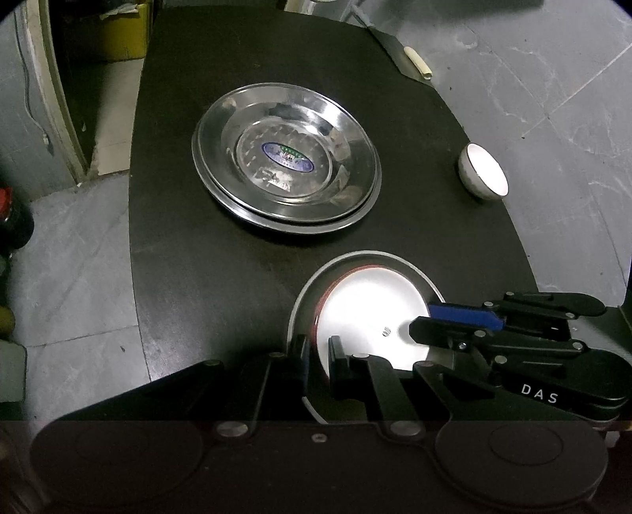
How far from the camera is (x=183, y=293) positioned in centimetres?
19.3

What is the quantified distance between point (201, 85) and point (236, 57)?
0.082m

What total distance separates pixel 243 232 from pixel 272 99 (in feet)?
0.456

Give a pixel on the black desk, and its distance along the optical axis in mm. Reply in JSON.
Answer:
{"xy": [190, 277], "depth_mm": 199}

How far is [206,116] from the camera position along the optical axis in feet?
0.682

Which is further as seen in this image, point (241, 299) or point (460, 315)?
point (241, 299)

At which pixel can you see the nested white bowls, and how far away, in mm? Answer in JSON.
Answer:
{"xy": [367, 308], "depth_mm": 186}

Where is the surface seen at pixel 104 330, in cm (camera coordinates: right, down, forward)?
(-69.6, 18.6, 75.4)

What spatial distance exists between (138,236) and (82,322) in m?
0.858

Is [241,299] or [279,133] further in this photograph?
[279,133]

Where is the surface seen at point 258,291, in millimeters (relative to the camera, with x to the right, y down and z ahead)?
(-46, 14, 214)

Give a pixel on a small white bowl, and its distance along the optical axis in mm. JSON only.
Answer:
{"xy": [484, 171], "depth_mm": 349}

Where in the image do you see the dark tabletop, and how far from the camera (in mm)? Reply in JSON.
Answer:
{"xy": [198, 257], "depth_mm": 205}

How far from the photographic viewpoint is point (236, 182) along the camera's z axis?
21.0 cm

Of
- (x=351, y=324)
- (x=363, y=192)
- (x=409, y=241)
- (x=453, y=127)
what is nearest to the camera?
(x=351, y=324)

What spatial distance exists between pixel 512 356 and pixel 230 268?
0.637 ft

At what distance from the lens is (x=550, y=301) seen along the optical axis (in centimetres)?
16.9

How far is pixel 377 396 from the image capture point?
0.240 feet

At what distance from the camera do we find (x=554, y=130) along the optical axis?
0.281 meters

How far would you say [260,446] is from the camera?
2.01 inches

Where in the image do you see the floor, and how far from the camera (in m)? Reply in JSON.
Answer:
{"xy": [71, 277], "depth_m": 0.750}

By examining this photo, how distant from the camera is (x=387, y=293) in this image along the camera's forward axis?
19.0cm
